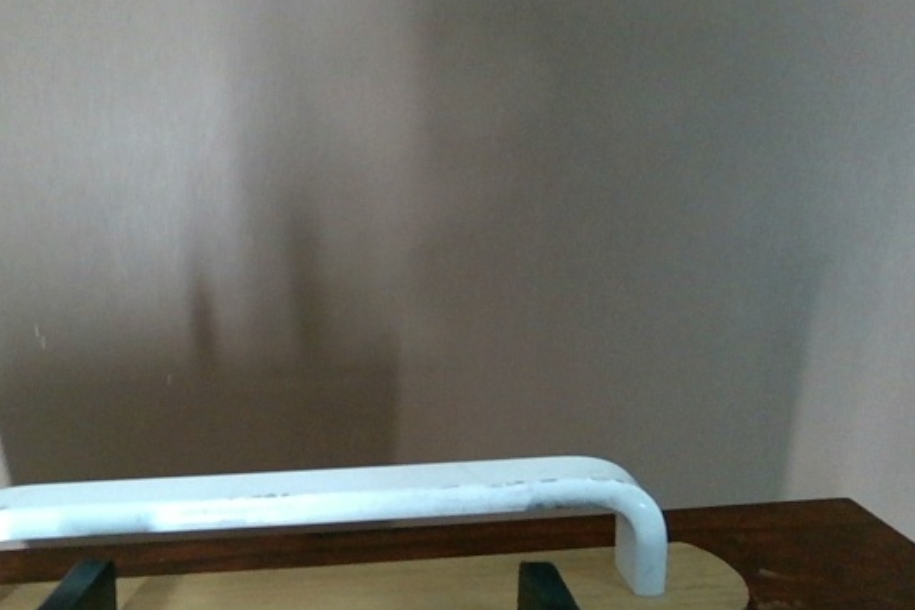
(1) Could you work out the full three-part move from my fingertips to the white handle? No need to be exact. Say it as you would aloud.
Solution: thirty-two millimetres to the right, twenty-six millimetres up and ten millimetres back
